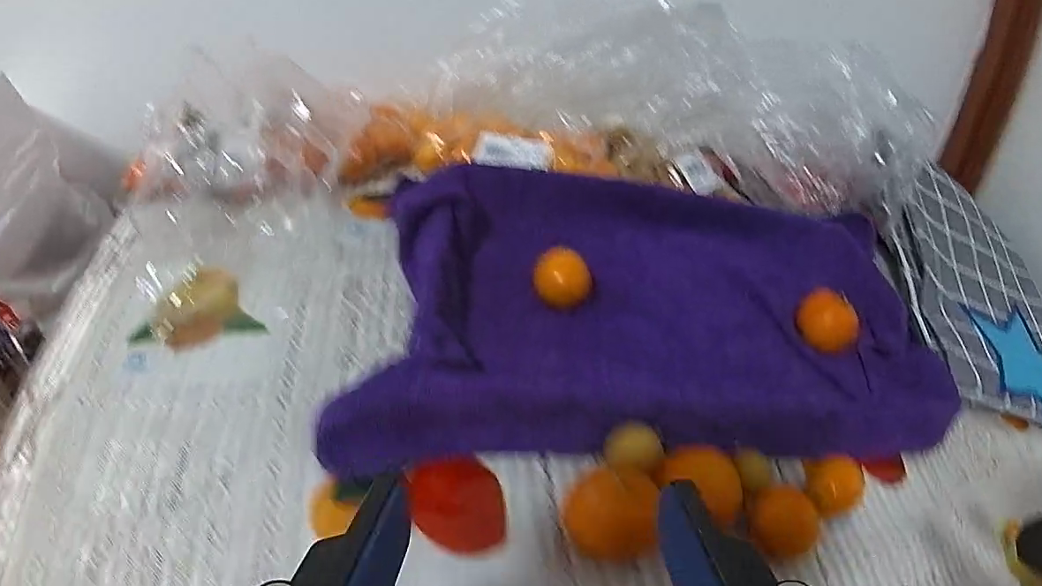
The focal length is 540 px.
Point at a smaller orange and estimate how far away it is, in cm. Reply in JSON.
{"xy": [560, 274], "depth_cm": 30.1}
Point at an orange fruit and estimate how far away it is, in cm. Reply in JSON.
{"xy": [707, 469], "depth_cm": 22.1}
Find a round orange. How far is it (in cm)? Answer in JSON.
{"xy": [786, 525], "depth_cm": 21.1}
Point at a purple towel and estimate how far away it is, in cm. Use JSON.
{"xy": [683, 338], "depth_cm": 31.6}
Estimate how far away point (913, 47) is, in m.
0.477
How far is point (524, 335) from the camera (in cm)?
29.8
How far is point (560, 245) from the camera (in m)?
0.364
